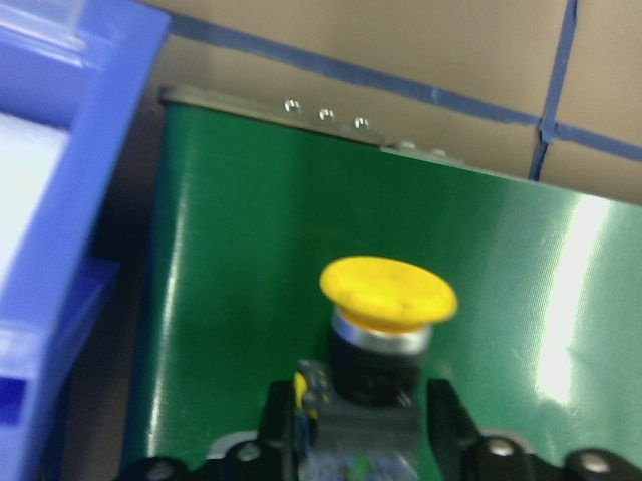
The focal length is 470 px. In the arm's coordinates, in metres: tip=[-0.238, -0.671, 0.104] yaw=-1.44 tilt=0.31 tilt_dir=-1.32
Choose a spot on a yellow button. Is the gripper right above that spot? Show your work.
Yellow button: at (386, 295)
Where the gripper would land: (359, 408)
Error right in the image ≈ 0.003 m
Error up in the image ≈ 0.042 m
Image right, in the arm's axes = (cos(yaw), sin(yaw)) = (cos(-1.44), sin(-1.44)) = (0.130, -0.991)
Image up, in the arm's axes = (-sin(yaw), cos(yaw)) = (0.991, 0.130)
Move = error right × image right + error up × image up = 0.003 × (0.130, -0.991) + 0.042 × (0.991, 0.130) = (0.042, 0.002) m
Target = tip + move = (-0.238, -0.671) + (0.042, 0.002) = (-0.196, -0.669) m
Length of the move = √(0.042² + 0.002²) = 0.042 m
Lined up (within 0.02 m)? 0.042 ≥ 0.02, so no
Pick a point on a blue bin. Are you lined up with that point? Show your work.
Blue bin: at (76, 59)
Where the gripper would land: (359, 408)
Error right in the image ≈ -0.086 m
Error up in the image ≈ 0.118 m
Image right, in the arm's axes = (cos(yaw), sin(yaw)) = (cos(-1.44), sin(-1.44)) = (0.130, -0.991)
Image up, in the arm's axes = (-sin(yaw), cos(yaw)) = (0.991, 0.130)
Move = error right × image right + error up × image up = -0.086 × (0.130, -0.991) + 0.118 × (0.991, 0.130) = (0.106, 0.101) m
Target = tip + move = (-0.238, -0.671) + (0.106, 0.101) = (-0.132, -0.570) m
Length of the move = √(0.106² + 0.101²) = 0.146 m
Lined up (within 0.02 m)? 0.146 ≥ 0.02, so no
